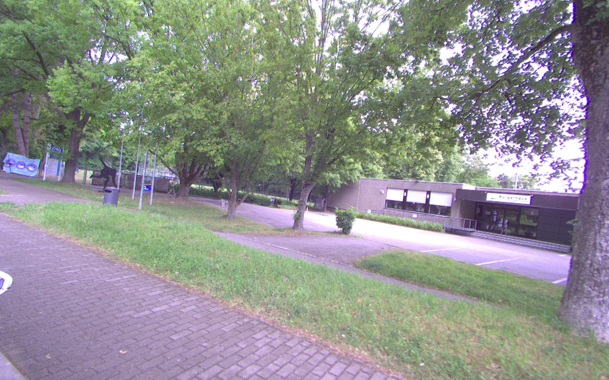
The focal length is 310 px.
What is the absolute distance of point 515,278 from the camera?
11.1 meters

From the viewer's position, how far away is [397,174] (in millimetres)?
61707

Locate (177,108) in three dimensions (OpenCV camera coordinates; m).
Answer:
(-6.06, -4.12, 14.83)

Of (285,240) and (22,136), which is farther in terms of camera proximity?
(22,136)

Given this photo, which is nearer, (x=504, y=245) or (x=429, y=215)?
(x=504, y=245)

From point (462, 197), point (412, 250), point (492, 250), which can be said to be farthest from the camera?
point (462, 197)

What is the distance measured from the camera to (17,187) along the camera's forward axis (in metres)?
18.4

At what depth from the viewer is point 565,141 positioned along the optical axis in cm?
753

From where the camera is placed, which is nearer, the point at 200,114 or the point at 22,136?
the point at 200,114

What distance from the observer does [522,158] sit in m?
9.19

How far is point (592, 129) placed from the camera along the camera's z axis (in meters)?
3.82

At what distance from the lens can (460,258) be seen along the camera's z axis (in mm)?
14334

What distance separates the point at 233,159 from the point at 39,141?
3651 cm

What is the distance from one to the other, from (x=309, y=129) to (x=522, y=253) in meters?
14.4

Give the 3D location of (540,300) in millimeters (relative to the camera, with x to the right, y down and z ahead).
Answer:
(6296, 2640, 8401)

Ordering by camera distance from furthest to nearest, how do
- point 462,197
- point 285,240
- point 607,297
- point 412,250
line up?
1. point 462,197
2. point 412,250
3. point 285,240
4. point 607,297

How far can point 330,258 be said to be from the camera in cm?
1088

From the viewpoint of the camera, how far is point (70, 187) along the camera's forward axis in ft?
74.0

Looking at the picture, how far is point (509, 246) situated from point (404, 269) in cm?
1577

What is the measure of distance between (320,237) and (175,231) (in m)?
9.45

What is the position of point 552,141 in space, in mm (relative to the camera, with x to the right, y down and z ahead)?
(5921, -1315, 7507)

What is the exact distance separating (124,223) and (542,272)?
15174mm

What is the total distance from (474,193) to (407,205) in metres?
7.06
